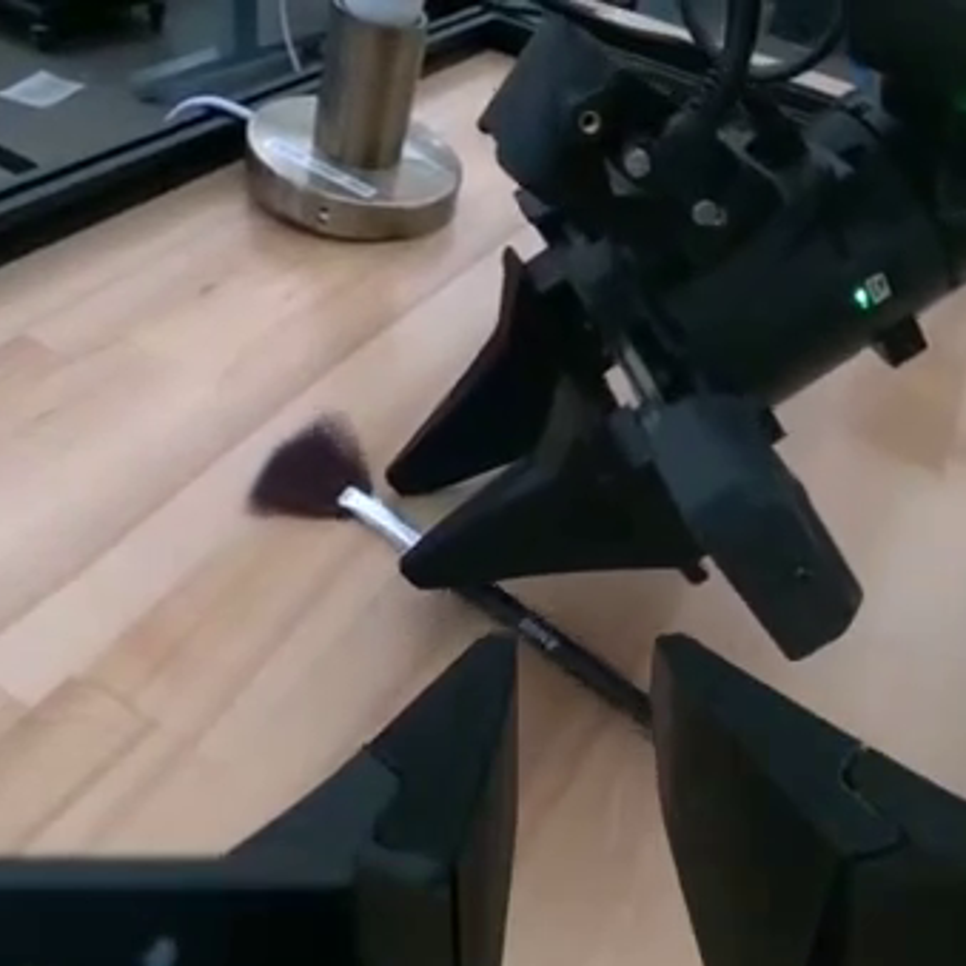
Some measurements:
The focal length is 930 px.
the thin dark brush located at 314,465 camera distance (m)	0.293
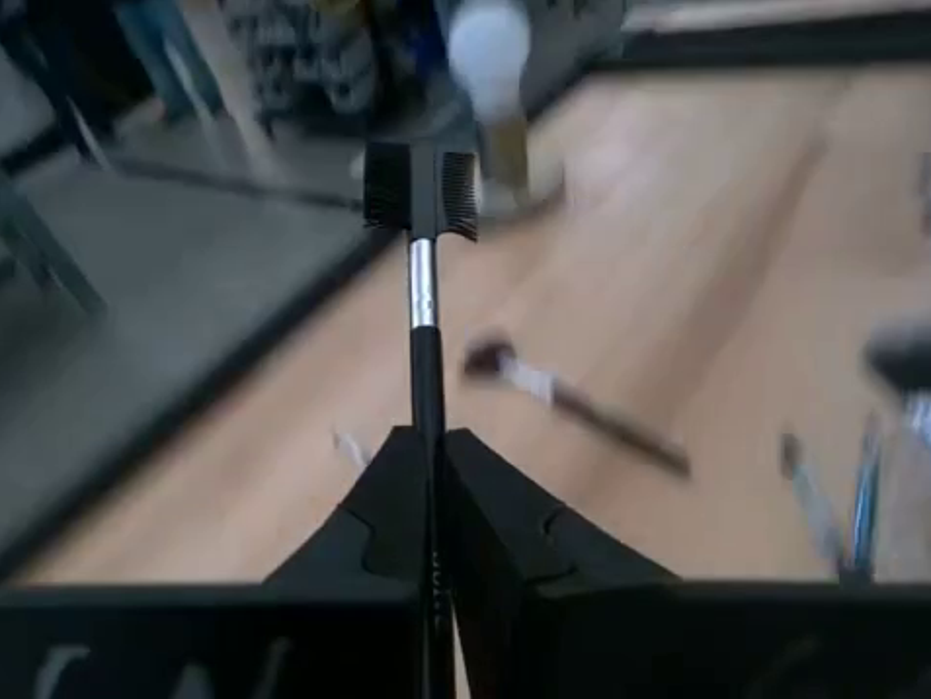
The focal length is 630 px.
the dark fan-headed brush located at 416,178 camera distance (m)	0.133
